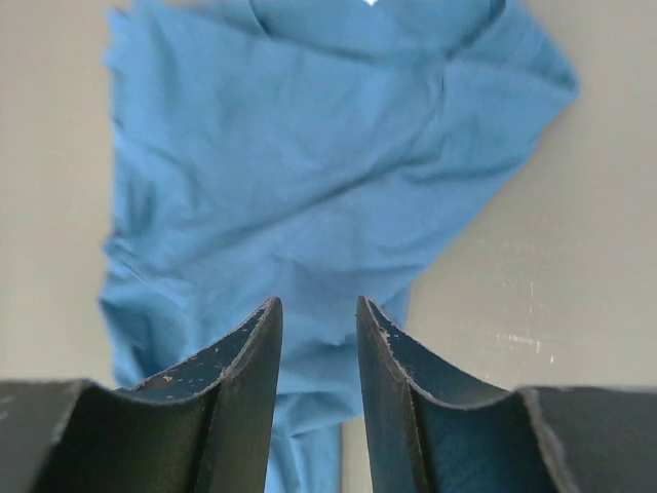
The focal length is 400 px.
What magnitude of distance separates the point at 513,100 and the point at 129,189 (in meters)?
0.256

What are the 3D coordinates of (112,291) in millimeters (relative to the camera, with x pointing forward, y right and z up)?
(296, -160, -31)

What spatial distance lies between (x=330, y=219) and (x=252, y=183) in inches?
2.32

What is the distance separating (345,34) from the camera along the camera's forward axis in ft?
0.783

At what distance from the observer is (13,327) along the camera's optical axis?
1.099ft

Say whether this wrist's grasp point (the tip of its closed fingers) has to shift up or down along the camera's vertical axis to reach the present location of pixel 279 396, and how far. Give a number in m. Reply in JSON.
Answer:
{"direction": "down", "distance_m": 0.082}

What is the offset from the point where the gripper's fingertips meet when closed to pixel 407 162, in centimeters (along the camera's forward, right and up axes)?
(8.6, 5.0, 7.1)

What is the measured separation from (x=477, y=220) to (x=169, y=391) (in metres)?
0.224

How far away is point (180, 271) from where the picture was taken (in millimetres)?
279

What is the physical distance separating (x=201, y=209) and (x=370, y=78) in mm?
138

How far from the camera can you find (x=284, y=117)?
0.844 feet

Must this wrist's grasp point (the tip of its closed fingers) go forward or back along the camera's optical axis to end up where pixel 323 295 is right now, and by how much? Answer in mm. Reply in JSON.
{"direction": "forward", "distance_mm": 104}

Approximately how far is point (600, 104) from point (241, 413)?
0.260 metres

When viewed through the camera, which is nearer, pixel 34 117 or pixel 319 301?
pixel 319 301

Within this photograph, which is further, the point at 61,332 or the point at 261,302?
the point at 61,332

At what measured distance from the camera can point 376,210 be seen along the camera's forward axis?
0.239 metres

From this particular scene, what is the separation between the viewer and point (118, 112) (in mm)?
283

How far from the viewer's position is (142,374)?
27.8 centimetres

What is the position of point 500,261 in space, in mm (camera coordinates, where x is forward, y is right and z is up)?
(253, 108, -7)

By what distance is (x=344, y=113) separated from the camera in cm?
25.0

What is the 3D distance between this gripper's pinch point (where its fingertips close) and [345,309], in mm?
105

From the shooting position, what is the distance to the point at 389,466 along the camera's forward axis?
0.253 ft

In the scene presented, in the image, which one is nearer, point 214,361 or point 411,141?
point 214,361

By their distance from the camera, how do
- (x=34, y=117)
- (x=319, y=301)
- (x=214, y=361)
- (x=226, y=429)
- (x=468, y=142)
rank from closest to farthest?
(x=226, y=429) < (x=214, y=361) < (x=468, y=142) < (x=319, y=301) < (x=34, y=117)

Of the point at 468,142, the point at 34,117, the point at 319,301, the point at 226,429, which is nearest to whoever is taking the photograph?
the point at 226,429

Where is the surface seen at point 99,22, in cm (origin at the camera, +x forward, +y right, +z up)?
(28.4, -16.4, 16.3)

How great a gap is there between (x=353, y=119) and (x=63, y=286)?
0.263 meters
